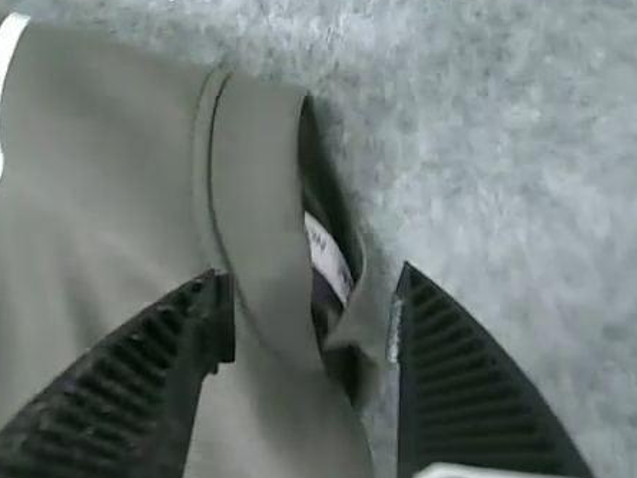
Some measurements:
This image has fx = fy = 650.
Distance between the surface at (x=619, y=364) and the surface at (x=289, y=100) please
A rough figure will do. 123 millimeters
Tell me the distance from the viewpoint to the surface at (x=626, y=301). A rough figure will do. 189 millimeters
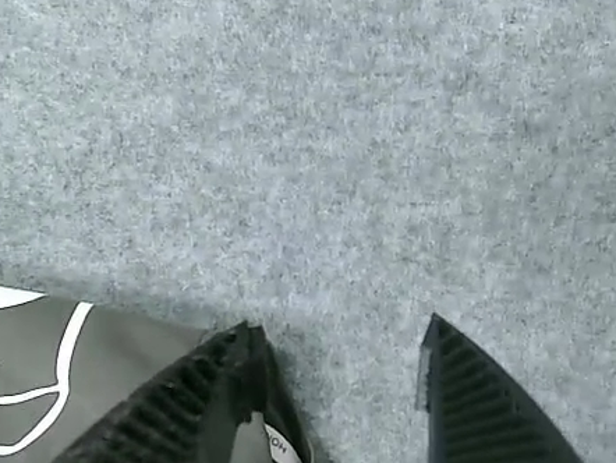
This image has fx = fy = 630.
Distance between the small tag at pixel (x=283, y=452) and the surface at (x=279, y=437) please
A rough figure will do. 6 millimeters
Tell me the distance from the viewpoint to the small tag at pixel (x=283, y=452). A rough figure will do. 228 millimeters
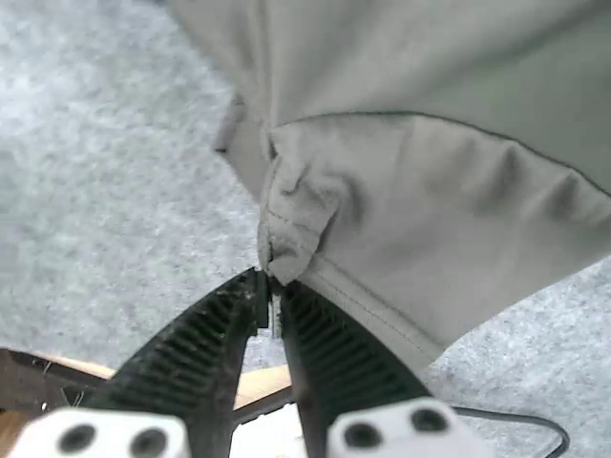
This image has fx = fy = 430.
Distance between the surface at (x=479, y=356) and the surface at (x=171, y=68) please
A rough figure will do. 174 millimeters
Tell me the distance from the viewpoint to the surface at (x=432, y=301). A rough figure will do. 171 millimeters
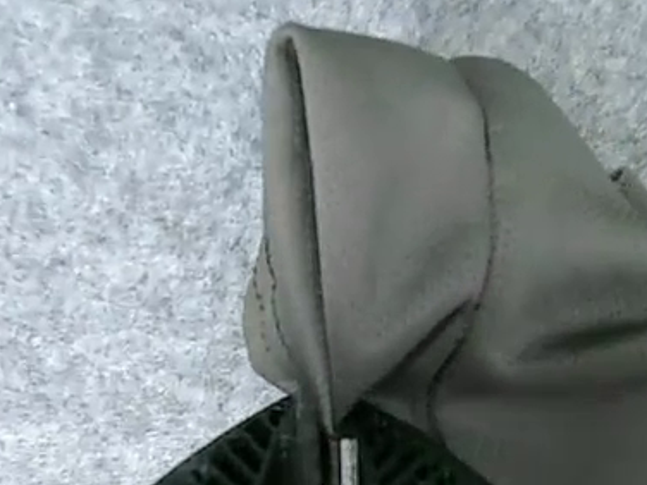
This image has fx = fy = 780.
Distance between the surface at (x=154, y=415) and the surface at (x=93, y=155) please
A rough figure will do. 59 millimeters
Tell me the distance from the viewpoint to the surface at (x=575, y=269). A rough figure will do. 150 millimeters
